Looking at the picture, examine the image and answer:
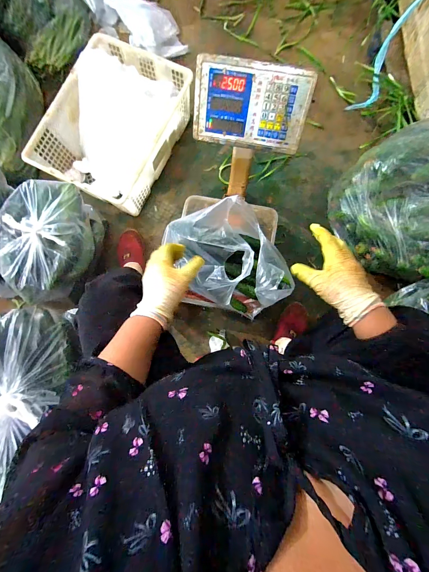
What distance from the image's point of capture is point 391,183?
0.569 meters

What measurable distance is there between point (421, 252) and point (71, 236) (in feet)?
2.880

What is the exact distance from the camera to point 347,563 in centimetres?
13.5

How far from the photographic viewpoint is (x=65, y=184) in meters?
0.703

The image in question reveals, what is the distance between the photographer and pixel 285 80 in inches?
19.48

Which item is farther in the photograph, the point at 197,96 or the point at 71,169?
the point at 71,169

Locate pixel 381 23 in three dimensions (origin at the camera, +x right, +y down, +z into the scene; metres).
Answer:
(0.533, -0.837, 0.793)

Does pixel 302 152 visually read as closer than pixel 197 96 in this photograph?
No

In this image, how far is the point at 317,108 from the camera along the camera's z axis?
0.950 metres

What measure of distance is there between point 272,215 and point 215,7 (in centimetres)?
96.1

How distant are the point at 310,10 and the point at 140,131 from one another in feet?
2.736

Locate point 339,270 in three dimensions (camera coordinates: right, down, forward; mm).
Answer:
(189, -22, 374)

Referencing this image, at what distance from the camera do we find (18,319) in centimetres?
51.9

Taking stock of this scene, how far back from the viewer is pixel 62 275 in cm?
69.6

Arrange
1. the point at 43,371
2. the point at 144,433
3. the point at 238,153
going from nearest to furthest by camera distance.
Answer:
the point at 144,433 → the point at 43,371 → the point at 238,153

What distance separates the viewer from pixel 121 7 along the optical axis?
2.999 feet

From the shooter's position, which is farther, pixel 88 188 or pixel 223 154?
pixel 223 154

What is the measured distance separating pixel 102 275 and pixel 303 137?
3.074 feet

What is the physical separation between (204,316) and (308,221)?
510 millimetres

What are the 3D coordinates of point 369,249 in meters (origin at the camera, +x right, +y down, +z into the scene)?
(0.387, -0.091, 0.616)

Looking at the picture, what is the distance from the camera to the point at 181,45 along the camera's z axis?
0.952 metres

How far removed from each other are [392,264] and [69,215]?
84.1 cm

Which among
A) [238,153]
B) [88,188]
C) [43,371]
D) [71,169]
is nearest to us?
[43,371]
